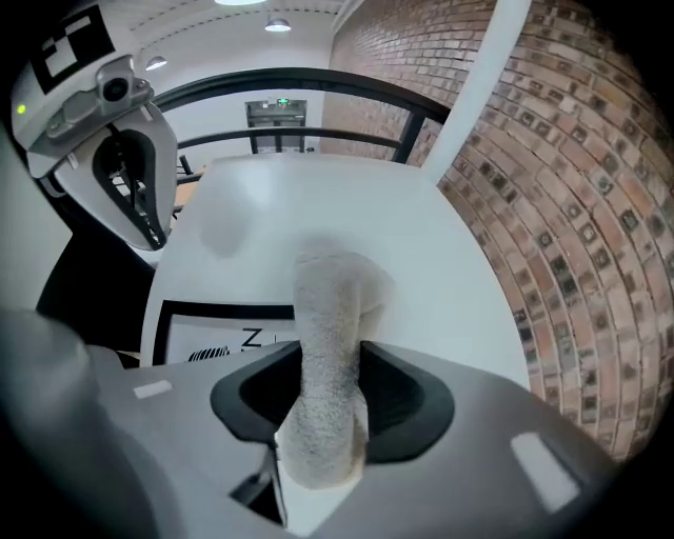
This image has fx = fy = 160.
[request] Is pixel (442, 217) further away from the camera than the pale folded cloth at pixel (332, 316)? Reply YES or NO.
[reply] YES
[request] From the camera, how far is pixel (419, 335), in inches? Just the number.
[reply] 7.1
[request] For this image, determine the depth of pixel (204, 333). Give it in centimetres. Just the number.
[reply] 14.3
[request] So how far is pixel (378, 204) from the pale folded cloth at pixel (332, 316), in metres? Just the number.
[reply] 0.262
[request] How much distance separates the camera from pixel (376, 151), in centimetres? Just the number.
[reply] 117.4
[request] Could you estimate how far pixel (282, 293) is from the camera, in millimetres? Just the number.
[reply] 187
